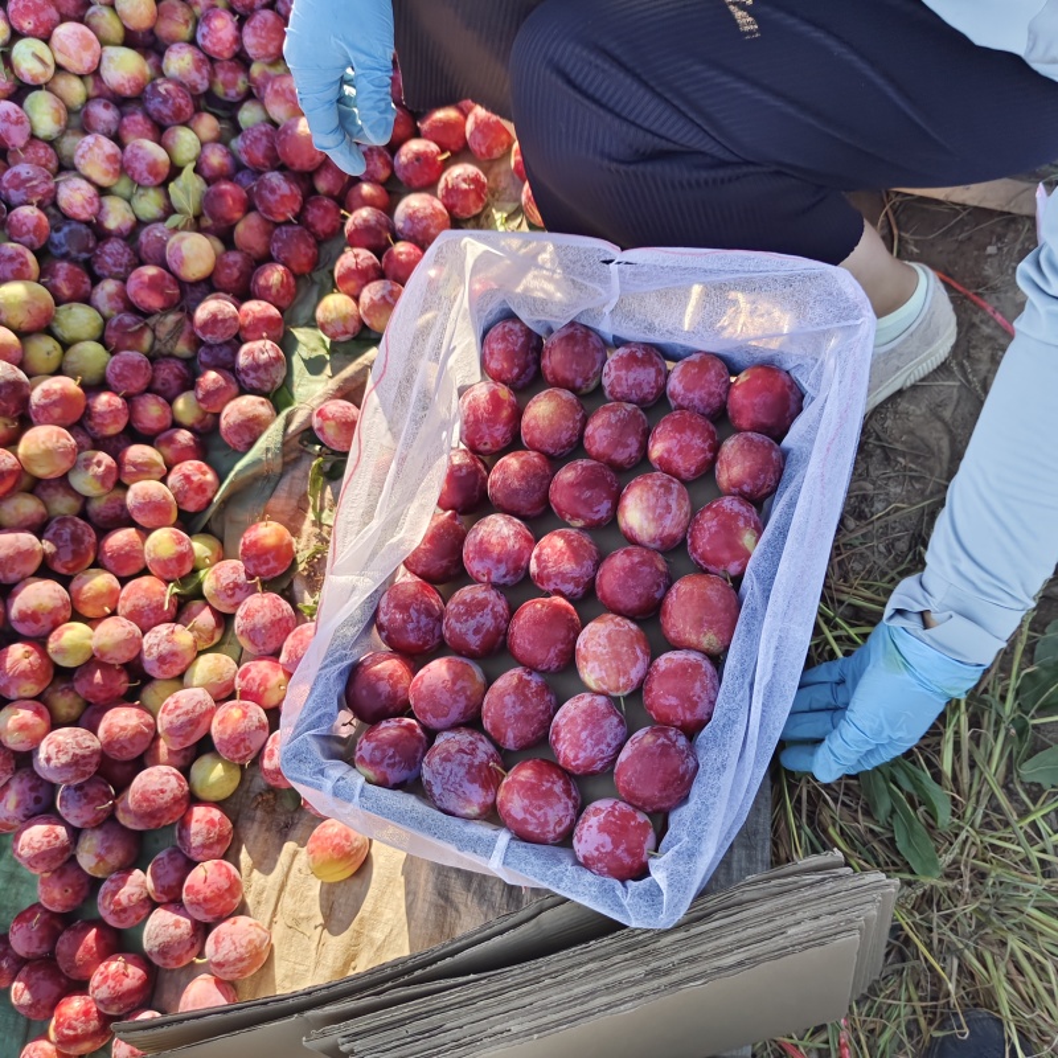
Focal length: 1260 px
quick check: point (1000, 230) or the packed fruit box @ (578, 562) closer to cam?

packed fruit box @ (578, 562)

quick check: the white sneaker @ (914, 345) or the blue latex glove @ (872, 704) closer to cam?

blue latex glove

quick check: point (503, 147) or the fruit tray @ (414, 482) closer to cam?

fruit tray @ (414, 482)

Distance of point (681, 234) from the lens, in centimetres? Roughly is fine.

86

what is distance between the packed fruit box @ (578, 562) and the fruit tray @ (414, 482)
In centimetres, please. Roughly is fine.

14

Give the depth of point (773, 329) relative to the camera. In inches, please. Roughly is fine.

33

